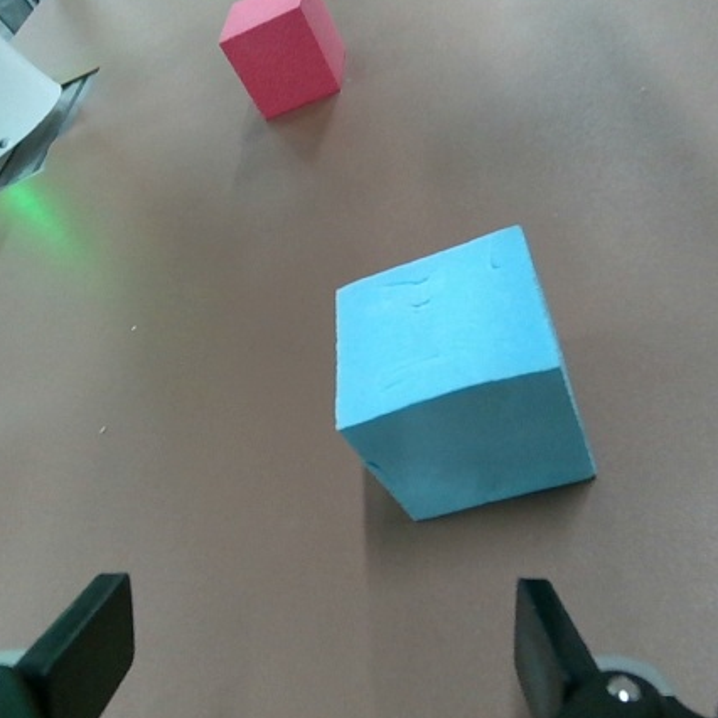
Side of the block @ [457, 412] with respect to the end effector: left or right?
right
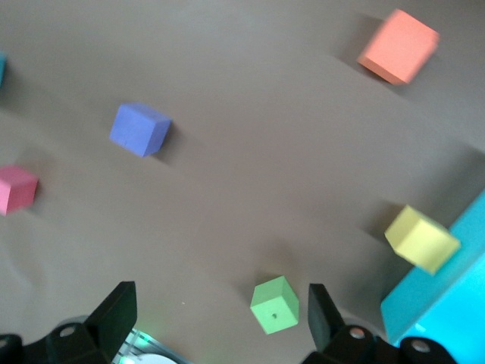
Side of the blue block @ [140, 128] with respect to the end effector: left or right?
left
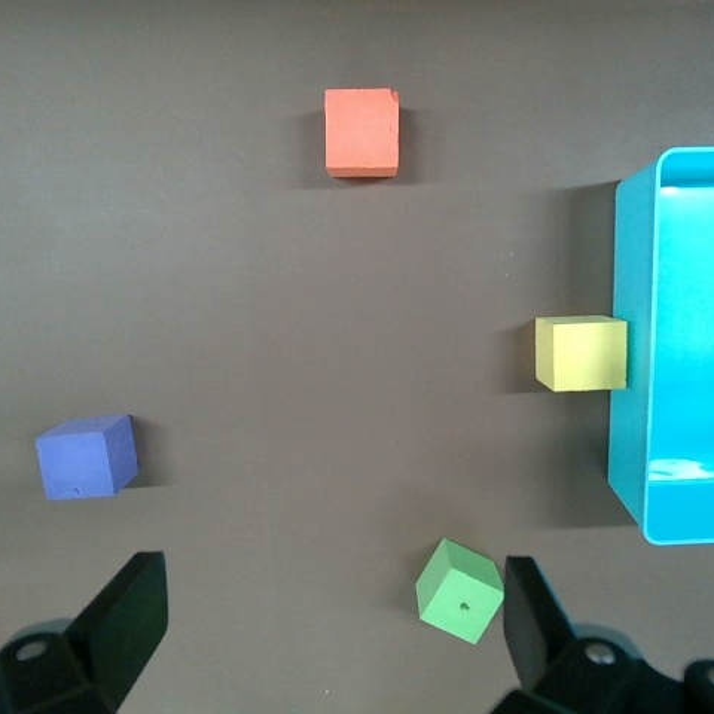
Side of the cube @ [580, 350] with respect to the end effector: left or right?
right
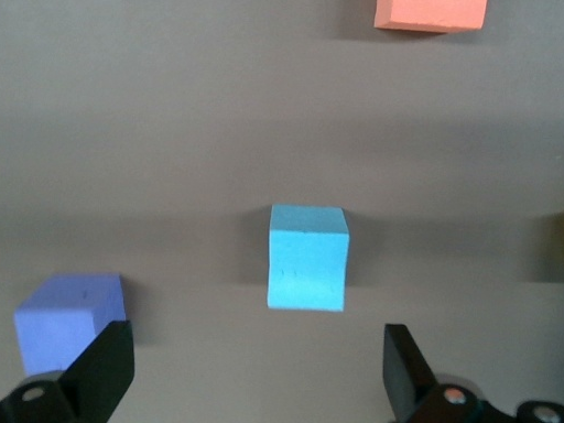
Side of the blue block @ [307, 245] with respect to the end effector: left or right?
right
